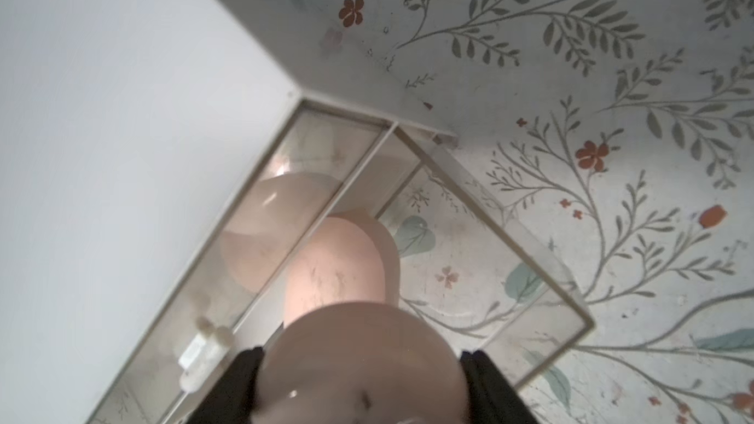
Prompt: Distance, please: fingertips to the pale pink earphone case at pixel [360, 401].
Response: ~2.3cm

